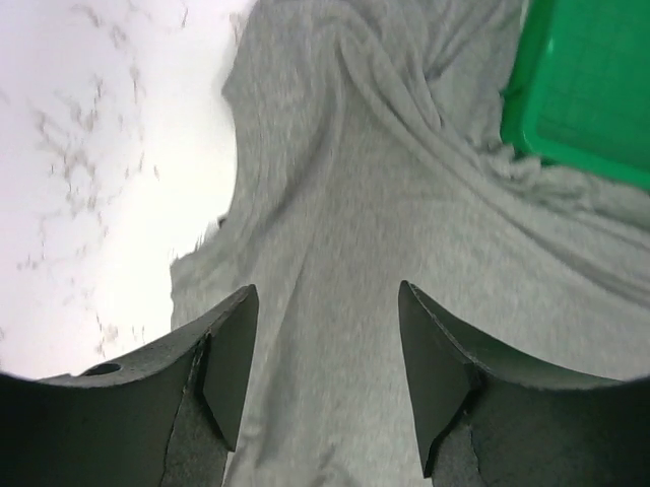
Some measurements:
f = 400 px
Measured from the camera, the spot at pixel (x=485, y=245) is 36cm away.
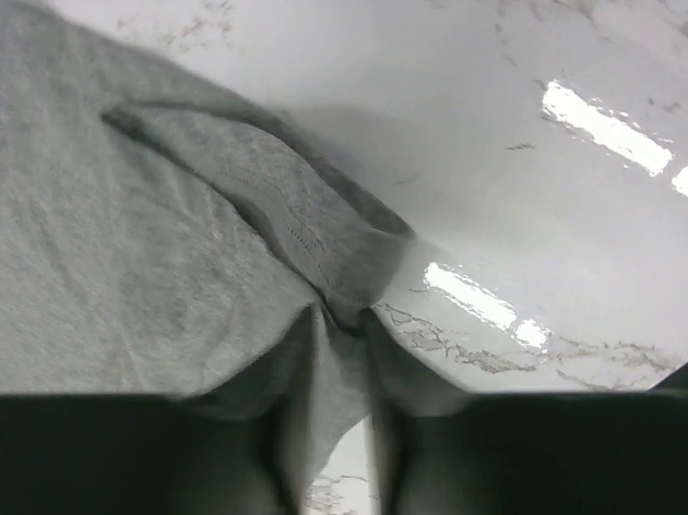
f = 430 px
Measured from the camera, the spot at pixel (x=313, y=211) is 18cm away.
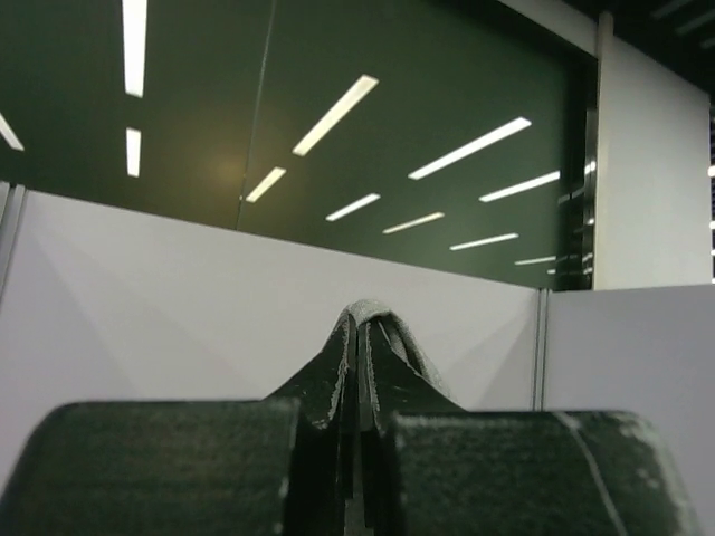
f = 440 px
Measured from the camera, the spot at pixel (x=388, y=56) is 148cm away.
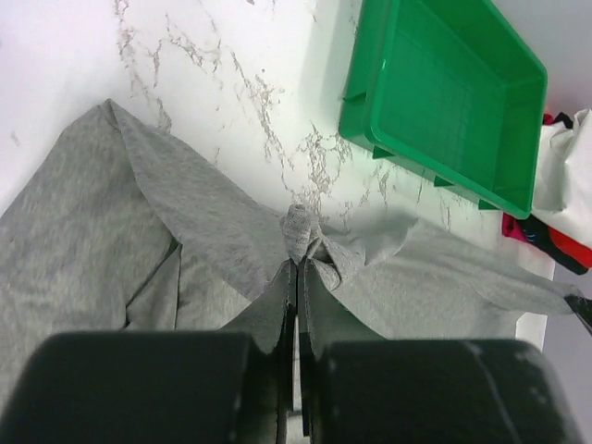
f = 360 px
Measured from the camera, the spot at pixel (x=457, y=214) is 54cm away.
